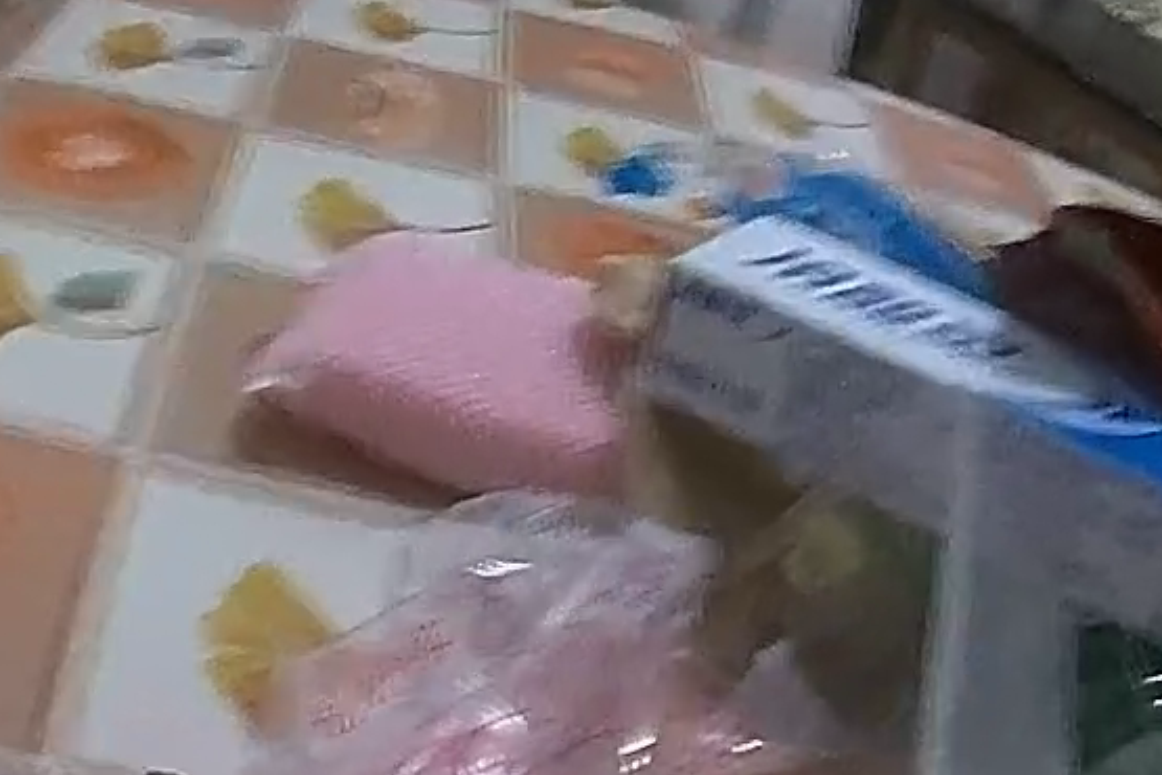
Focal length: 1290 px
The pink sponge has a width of 0.085 metres.
